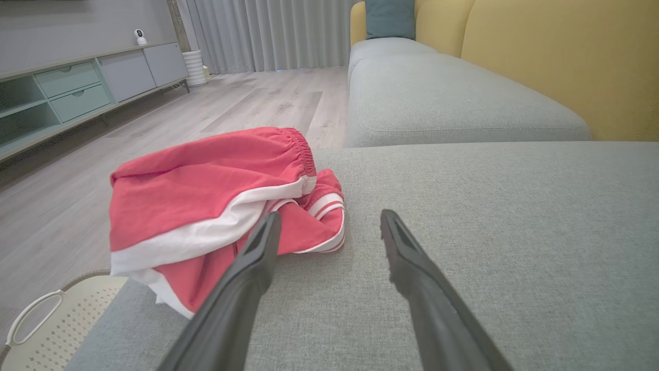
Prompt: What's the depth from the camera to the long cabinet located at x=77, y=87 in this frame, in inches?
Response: 60.6 in

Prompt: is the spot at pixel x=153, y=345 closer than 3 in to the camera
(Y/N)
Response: N

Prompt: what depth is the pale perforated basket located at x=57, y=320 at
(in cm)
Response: 47.9 cm

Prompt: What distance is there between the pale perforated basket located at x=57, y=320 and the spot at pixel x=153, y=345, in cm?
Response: 53.0 cm

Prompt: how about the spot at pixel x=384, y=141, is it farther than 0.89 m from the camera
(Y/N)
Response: N

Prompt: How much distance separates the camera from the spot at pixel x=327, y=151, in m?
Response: 0.426 m

